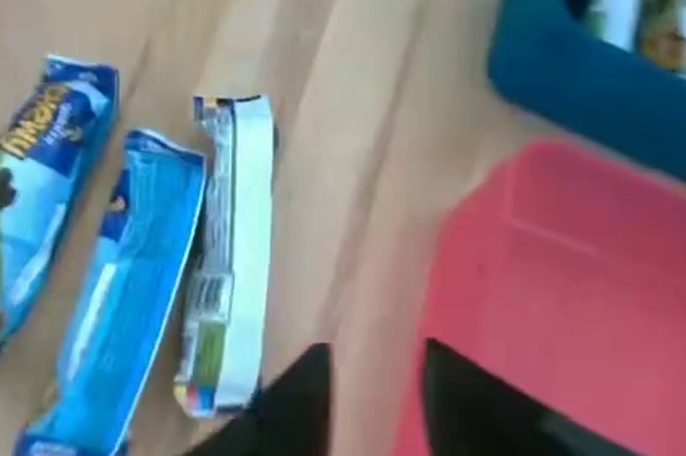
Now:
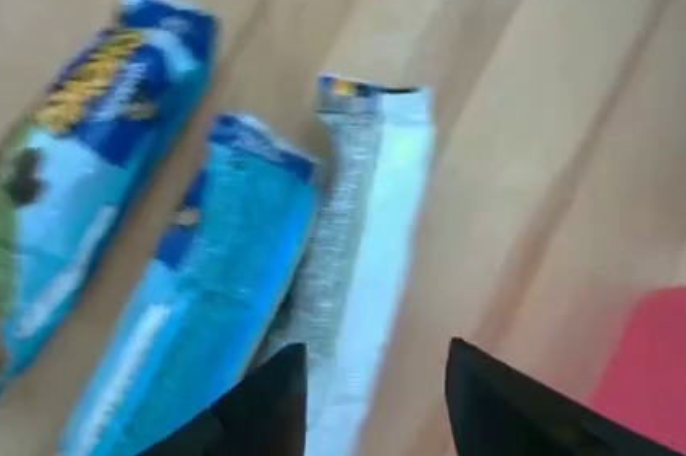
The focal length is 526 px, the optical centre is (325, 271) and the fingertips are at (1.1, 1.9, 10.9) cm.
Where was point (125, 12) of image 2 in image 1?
[49, 74]
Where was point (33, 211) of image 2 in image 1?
[10, 212]
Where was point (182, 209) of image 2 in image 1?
[113, 200]
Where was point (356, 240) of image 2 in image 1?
[234, 196]
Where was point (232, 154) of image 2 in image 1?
[141, 155]
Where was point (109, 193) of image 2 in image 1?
[60, 194]
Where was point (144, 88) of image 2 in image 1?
[72, 120]
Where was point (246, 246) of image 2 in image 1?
[162, 216]
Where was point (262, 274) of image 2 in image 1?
[176, 232]
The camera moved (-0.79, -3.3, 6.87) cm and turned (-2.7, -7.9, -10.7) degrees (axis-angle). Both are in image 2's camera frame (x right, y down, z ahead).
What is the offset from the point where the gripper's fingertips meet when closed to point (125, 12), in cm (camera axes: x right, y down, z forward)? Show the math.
Same point in image 1: (49, 74)
Lens distortion: small
With the camera's turn undone = (49, 74) rotated by (2.7, 7.9, 10.7) degrees = (172, 17)
Disparity in x = 172 − 125 = 47 px
Pixels from centre = 172 − 325 = -153 px
Depth = (focal length × move right − pixels from centre × move ahead) ÷ disparity = (526 × (-0.79) − (-153) × 6.87) ÷ 47 = (-415.54 − (-1051.11)) ÷ 47 = 635.57 ÷ 47 = 13.5 cm
Right of the camera = (x − centre x) × depth ÷ focal length = (125 − 325) × 13.5 ÷ 526 = -5.1 cm
Down from the camera = (y − centre y) × depth ÷ focal length = (12 − 271) × 13.5 ÷ 526 = -6.6 cm
Offset = (right, down, depth) − fingertips = (-5.1, -6.6, 13.5) − (1.1, 1.9, 10.9) = (-6.2, -8.5, 2.6) cm
Would the fingertips close on that exact spot? no
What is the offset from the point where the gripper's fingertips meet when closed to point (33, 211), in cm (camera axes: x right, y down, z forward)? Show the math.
Same point in image 1: (10, 212)
Lens distortion: small
With the camera's turn undone = (10, 212) rotated by (2.7, 7.9, 10.7) degrees = (116, 144)
Disparity in x = 116 − 33 = 83 px
Pixels from centre = 116 − 325 = -209 px
Depth = (focal length × move right − pixels from centre × move ahead) ÷ disparity = (526 × (-0.79) − (-209) × 6.87) ÷ 83 = (-415.54 − (-1435.83)) ÷ 83 = 1020.29 ÷ 83 = 12.3 cm
Right of the camera = (x − centre x) × depth ÷ focal length = (33 − 325) × 12.3 ÷ 526 = -6.8 cm
Down from the camera = (y − centre y) × depth ÷ focal length = (211 − 271) × 12.3 ÷ 526 = -1.4 cm
Offset = (right, down, depth) − fingertips = (-6.8, -1.4, 12.3) − (1.1, 1.9, 10.9) = (-7.9, -3.3, 1.4) cm
Would the fingertips close on that exact spot? no
